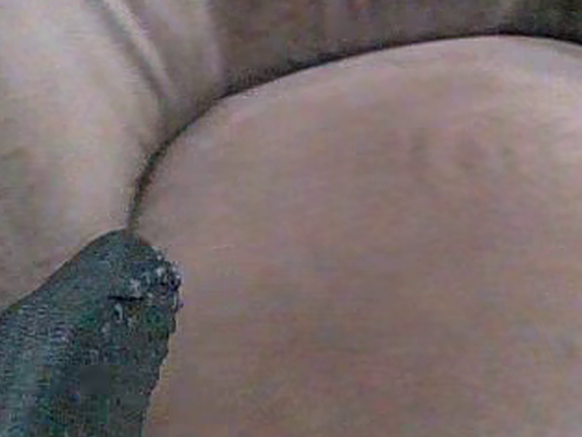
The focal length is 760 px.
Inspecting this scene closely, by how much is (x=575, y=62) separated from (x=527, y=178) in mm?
218

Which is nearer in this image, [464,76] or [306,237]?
[306,237]

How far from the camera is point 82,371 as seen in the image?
0.252 ft

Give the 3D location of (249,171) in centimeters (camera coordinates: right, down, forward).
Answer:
(-3.4, -3.8, 62.2)

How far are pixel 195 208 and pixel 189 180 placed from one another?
0.124 feet

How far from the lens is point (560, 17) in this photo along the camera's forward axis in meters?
0.76

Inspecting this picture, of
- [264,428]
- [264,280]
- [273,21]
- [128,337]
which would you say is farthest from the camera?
[273,21]

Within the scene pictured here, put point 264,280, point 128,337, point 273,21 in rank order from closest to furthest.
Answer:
point 128,337
point 264,280
point 273,21

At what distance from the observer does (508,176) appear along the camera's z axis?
58.5cm

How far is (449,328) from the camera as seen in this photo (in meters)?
0.48

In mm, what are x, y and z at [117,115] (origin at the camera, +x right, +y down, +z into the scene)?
(-124, -74, 559)

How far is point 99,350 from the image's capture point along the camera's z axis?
80 mm

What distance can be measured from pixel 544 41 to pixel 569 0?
4.7 cm

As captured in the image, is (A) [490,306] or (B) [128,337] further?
(A) [490,306]

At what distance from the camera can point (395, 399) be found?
459 mm

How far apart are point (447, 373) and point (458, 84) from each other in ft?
1.05

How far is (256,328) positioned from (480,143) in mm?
253

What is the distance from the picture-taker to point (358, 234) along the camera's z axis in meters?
0.55

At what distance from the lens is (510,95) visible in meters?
0.68

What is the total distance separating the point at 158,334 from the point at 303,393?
1.239 ft

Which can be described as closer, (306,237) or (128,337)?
(128,337)

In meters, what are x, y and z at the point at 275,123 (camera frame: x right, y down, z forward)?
(-0.014, -0.083, 0.668)

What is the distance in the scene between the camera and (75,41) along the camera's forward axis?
50.6cm
